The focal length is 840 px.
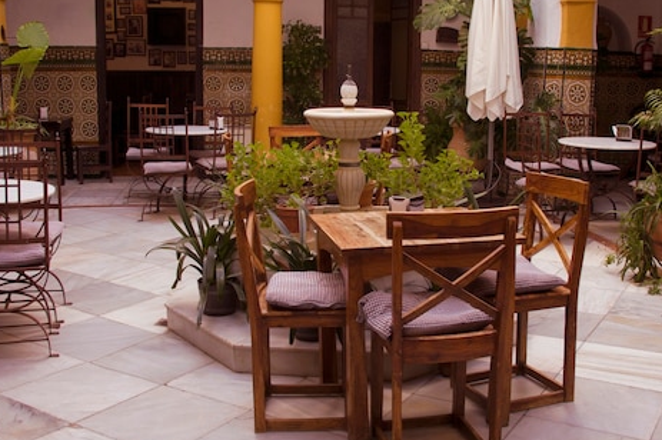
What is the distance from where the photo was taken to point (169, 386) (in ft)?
13.3

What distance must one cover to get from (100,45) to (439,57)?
4397 millimetres

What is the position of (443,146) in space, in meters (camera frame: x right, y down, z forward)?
(1.42, -0.93, 10.56)

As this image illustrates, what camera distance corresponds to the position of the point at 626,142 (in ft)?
24.8

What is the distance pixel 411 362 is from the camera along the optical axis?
121 inches

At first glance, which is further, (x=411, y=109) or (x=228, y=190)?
(x=411, y=109)

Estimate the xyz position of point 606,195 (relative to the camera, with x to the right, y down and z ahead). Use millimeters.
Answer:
(3026, -274, 9159)

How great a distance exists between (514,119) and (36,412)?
654 cm

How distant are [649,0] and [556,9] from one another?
10.0 ft

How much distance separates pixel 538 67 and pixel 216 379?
6.16 metres

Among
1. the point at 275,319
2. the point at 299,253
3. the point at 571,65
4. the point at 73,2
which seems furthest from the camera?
the point at 73,2

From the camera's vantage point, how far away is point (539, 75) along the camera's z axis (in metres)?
9.05

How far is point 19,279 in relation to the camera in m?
5.18

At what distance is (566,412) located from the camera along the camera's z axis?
3753 mm

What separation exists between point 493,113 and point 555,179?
366cm

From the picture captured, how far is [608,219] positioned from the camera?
317 inches

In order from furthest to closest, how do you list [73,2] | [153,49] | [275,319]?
[153,49], [73,2], [275,319]

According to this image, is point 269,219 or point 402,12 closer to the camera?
point 269,219

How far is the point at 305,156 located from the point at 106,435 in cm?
226

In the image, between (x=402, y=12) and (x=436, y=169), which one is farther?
(x=402, y=12)

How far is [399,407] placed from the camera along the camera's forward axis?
122 inches

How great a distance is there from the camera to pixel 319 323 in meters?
3.45

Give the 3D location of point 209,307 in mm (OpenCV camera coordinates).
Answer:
(-659, 477, 4623)
